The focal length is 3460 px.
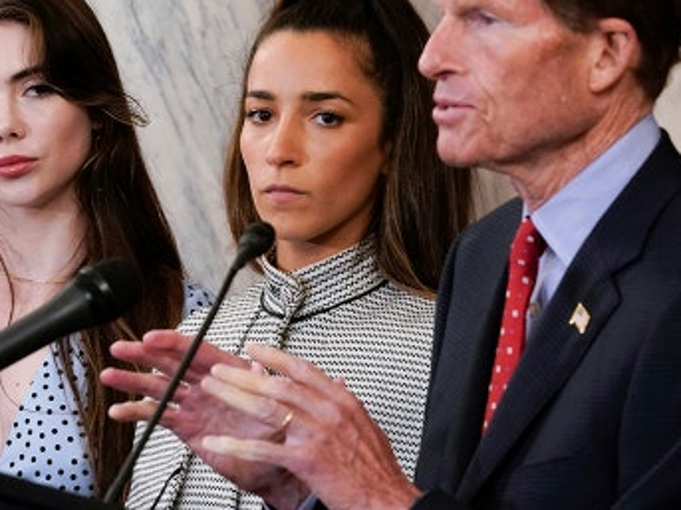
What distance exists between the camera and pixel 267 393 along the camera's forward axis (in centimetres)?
388

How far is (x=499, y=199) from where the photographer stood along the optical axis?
7.24 m

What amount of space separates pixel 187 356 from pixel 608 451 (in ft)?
1.61

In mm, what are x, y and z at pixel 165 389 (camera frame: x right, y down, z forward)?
(-205, 158, 4063)

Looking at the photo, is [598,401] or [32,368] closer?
[598,401]

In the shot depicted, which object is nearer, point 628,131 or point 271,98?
point 628,131

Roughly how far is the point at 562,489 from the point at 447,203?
180 centimetres

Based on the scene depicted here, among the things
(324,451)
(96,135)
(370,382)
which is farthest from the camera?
(96,135)

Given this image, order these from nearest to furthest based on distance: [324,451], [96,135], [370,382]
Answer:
[324,451] < [370,382] < [96,135]

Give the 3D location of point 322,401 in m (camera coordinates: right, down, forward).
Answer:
(-0.02, 0.17, 3.93)

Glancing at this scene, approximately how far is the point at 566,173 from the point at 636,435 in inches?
20.0

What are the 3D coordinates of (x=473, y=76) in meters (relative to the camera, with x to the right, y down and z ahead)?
(0.16, -0.22, 4.25)

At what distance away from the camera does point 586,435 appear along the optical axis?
3.93 meters

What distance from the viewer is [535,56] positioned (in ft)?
13.8

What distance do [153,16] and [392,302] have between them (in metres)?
1.54

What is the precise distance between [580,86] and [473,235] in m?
0.52

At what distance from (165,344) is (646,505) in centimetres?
66

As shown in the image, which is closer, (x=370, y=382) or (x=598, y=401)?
(x=598, y=401)

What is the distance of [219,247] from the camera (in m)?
6.88

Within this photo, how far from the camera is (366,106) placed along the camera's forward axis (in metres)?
5.63

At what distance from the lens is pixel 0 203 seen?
6455 millimetres

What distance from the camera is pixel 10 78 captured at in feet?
20.8

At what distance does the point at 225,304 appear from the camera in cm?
589
